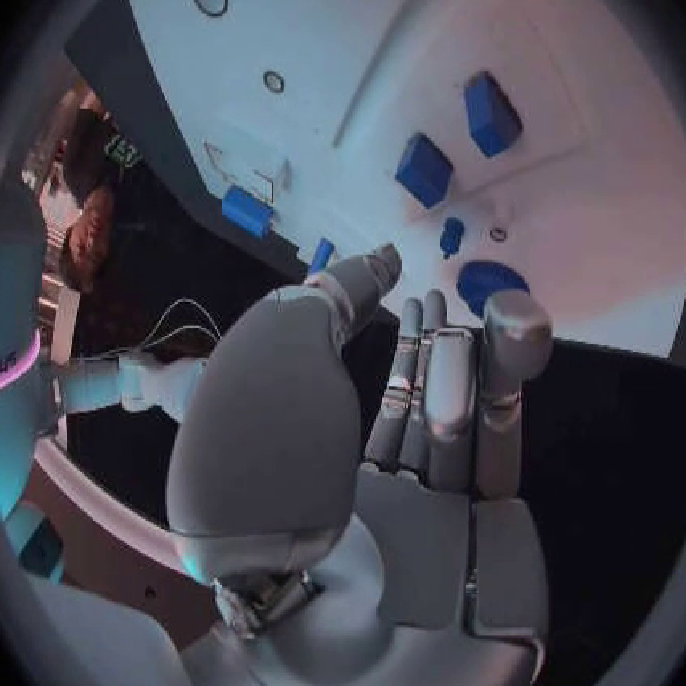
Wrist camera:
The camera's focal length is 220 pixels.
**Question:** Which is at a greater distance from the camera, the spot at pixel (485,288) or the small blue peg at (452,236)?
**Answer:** the spot at pixel (485,288)

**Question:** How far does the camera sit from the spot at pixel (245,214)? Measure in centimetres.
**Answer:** around 22.3 cm

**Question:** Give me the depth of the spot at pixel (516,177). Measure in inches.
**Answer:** around 2.7 in

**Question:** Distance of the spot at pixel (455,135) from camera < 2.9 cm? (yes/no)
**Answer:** no

